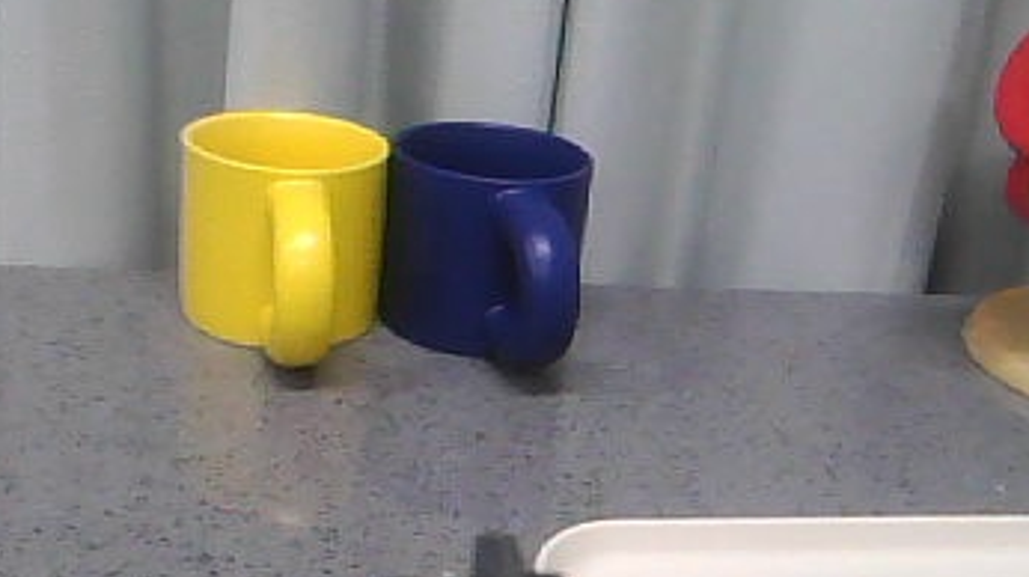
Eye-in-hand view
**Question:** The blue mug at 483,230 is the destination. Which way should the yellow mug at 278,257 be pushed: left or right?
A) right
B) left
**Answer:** A

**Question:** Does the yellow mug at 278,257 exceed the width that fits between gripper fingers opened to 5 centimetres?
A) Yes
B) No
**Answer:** A

